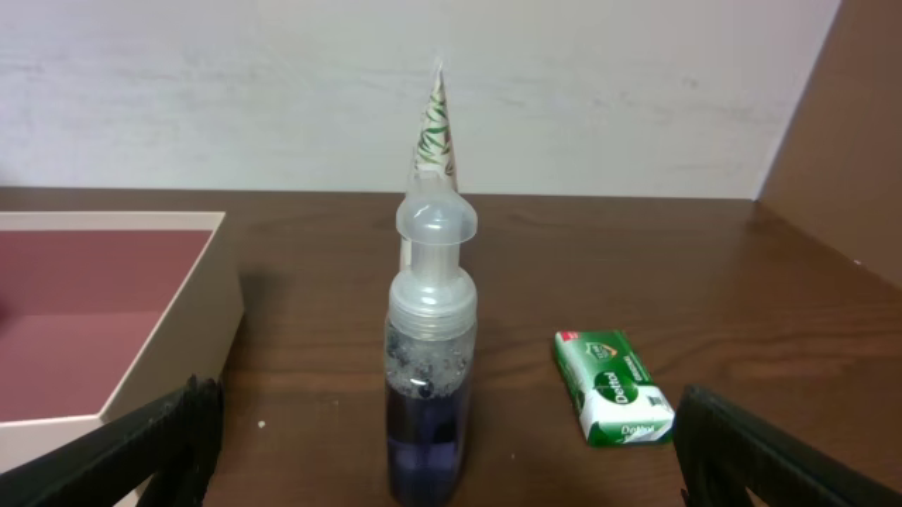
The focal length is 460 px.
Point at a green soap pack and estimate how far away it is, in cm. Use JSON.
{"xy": [625, 410], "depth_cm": 28.2}
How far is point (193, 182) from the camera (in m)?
0.579
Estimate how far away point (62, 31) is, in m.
0.477
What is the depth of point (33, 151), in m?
0.540
